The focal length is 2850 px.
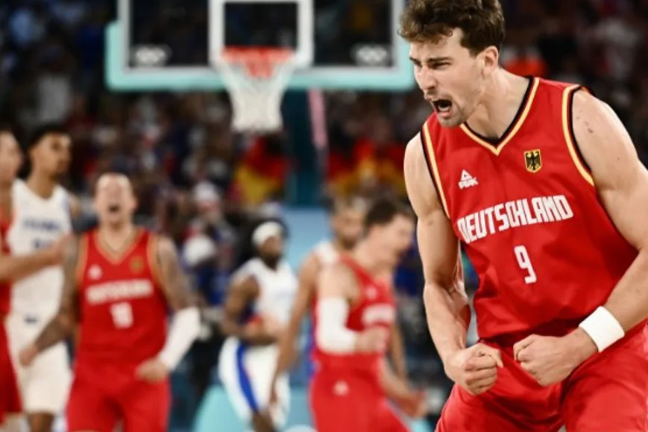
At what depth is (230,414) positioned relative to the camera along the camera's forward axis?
21.8 metres

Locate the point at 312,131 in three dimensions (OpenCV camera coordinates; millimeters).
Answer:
(-125, -882, 29808)

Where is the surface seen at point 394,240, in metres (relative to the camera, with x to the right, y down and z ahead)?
(0.40, 0.14, 16.31)

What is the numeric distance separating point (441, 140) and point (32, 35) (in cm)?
2565

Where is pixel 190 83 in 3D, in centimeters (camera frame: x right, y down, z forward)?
(-113, -112, 2415)

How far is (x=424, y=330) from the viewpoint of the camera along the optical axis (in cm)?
2568

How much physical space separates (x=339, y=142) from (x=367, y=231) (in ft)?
49.7

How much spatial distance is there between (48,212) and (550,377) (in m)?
8.57

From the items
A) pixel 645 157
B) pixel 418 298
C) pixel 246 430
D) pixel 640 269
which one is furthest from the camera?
pixel 645 157

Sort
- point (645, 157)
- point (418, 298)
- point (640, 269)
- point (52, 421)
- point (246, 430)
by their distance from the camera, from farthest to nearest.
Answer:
point (645, 157) → point (418, 298) → point (246, 430) → point (52, 421) → point (640, 269)

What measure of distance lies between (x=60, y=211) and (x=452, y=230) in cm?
760

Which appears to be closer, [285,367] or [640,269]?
[640,269]

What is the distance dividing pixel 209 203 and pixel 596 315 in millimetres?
19783

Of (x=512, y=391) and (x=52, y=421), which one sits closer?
(x=512, y=391)

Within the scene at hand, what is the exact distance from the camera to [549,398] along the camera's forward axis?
9.26 metres

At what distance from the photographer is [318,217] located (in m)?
28.2

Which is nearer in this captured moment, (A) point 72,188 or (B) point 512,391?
(B) point 512,391

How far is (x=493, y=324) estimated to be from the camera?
9526mm

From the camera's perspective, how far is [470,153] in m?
9.41

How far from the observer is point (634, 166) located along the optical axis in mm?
8898

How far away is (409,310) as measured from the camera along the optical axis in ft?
87.6

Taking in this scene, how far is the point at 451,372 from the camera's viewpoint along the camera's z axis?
30.5 feet

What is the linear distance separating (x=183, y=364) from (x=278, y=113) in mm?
2439
